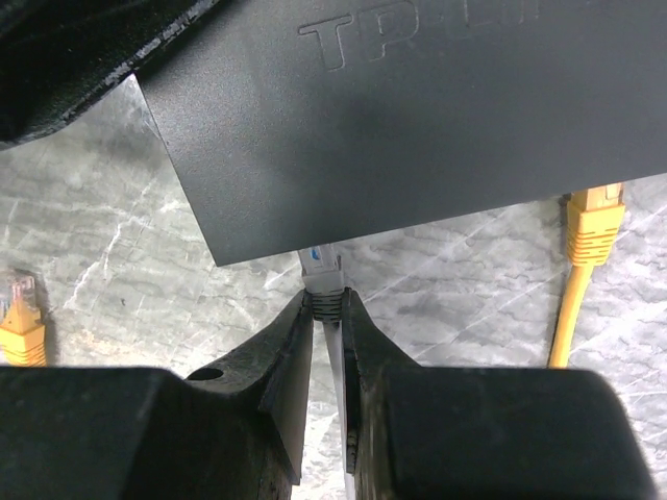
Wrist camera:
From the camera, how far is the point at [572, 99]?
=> about 3.7 inches
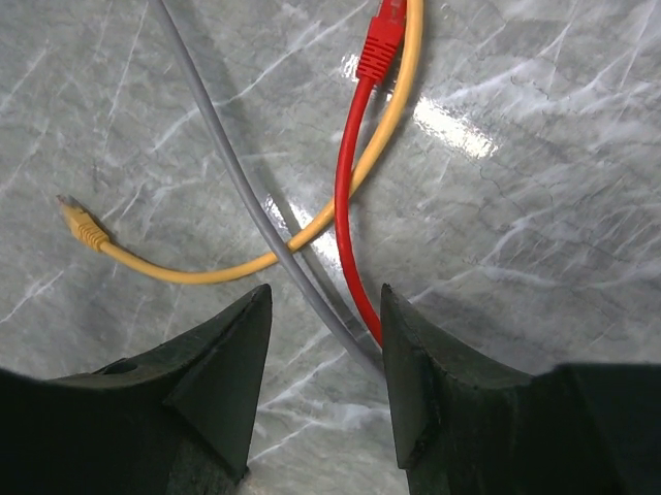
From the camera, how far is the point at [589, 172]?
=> about 5.8 inches
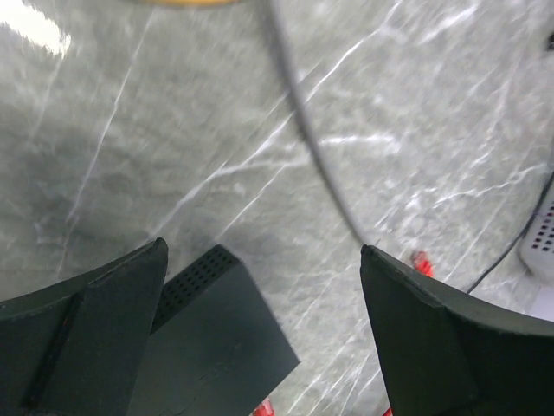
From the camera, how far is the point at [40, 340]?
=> about 2.8 inches
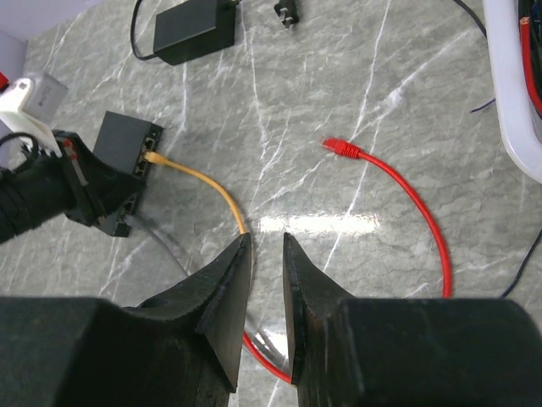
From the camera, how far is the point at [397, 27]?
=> about 12.5 inches
